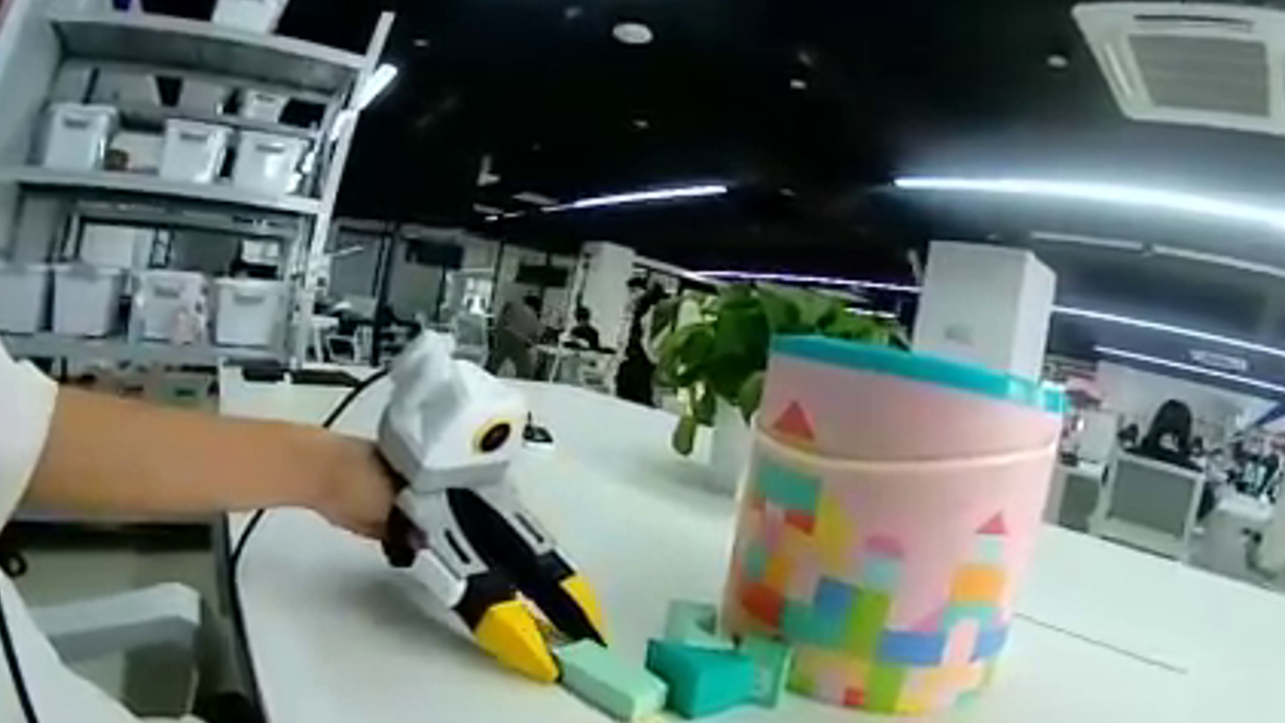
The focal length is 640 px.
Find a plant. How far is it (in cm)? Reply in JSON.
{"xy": [715, 352], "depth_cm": 79.8}
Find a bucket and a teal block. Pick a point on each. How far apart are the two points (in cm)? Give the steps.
Bucket: at (898, 468), depth ≈ 32.8 cm
Teal block: at (602, 678), depth ≈ 30.7 cm
Difference in the image plane ≈ 18.6 cm
Depth difference = 32.8 − 30.7 = 2.1 cm
Total distance = √(difference in the image plane² + depth difference²) = √(18.6² + 2.1²) = 18.7 cm
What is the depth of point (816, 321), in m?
0.781
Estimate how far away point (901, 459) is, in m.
0.327
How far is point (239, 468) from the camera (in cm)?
29.7
